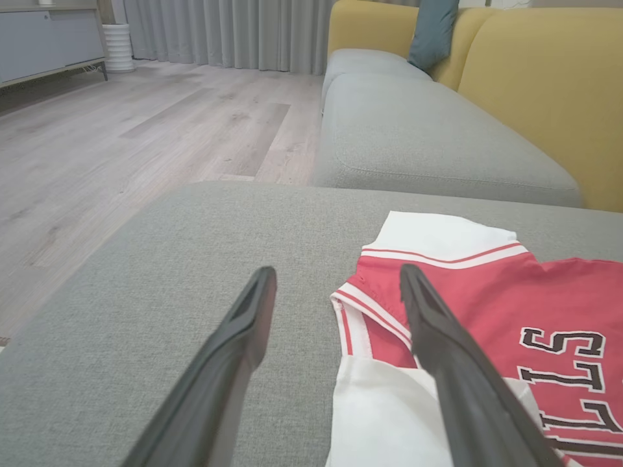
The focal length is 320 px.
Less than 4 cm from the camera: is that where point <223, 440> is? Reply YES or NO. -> NO
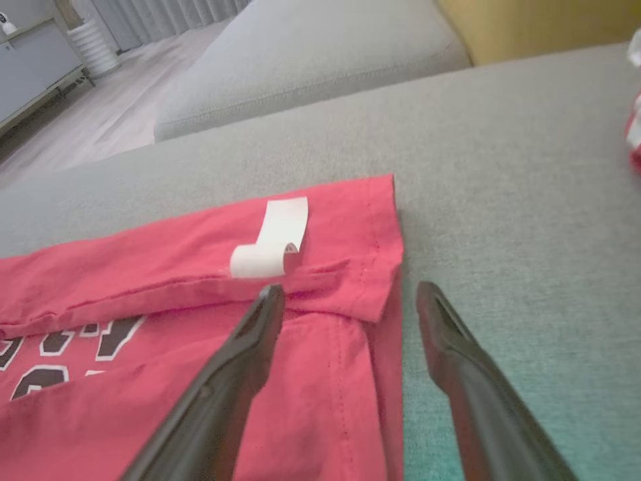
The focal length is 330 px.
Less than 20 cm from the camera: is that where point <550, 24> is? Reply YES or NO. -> NO
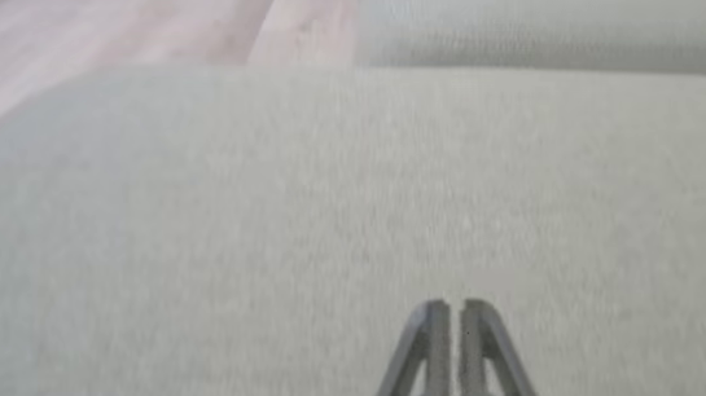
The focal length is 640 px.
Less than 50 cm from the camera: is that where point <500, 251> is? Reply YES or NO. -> YES
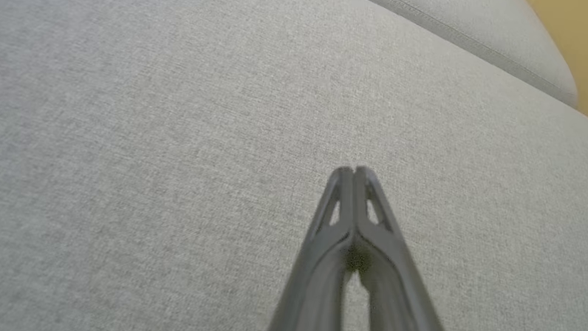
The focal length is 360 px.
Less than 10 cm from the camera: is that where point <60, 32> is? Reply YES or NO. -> NO
